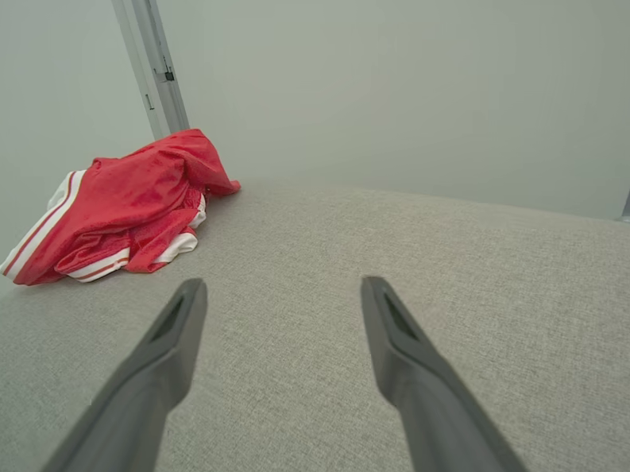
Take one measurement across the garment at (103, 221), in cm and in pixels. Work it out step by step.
Physical span ≈ 26.1 cm
Endpoints: (10, 252), (230, 180)
Span in the image = √((230 − 10)² + (252 − 180)²) = 231 px
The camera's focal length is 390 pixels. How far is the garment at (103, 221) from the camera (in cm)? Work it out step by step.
Distance = focal length × physical span / span in the image = 390 × 26.1 / 231 = 44.1 cm
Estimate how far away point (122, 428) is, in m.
0.07
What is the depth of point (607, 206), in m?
0.59
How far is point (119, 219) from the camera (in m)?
0.41
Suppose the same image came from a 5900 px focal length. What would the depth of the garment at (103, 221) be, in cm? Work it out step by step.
Distance = focal length × physical span / span in the image = 5900 × 26.1 / 231 = 666.6 cm
